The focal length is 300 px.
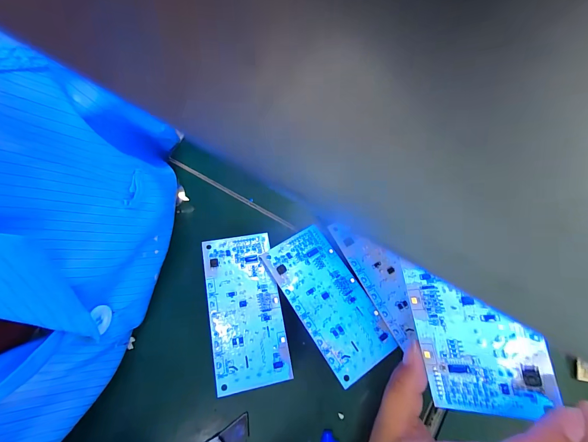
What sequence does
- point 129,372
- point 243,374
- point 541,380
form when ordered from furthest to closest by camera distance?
point 129,372 > point 243,374 > point 541,380

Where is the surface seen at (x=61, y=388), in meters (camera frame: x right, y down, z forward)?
(-0.154, 0.111, 0.199)

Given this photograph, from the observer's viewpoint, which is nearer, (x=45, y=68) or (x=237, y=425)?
(x=45, y=68)

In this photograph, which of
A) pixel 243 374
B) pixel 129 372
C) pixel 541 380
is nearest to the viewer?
pixel 541 380

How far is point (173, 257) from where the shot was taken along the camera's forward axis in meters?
0.265

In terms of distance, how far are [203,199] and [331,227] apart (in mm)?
123

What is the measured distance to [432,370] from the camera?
16.5 cm

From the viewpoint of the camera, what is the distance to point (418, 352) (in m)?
0.170

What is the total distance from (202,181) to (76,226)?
122 mm

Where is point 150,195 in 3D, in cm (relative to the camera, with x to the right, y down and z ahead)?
(-10.1, -1.8, 21.2)

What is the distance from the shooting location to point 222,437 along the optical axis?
22.9cm

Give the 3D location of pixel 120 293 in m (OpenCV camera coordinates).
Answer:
(-0.125, 0.052, 0.218)

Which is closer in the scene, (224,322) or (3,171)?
(3,171)

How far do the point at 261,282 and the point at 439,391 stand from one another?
0.140 m

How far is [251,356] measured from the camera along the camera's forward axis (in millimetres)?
225

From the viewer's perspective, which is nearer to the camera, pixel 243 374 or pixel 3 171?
pixel 3 171

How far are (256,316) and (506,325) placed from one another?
0.162 m

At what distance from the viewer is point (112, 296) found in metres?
0.213

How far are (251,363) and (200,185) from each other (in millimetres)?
162

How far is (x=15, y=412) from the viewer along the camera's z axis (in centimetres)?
18.0

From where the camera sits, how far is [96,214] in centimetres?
18.7

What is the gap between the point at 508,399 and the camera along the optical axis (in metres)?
0.145

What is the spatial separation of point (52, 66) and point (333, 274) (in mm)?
214
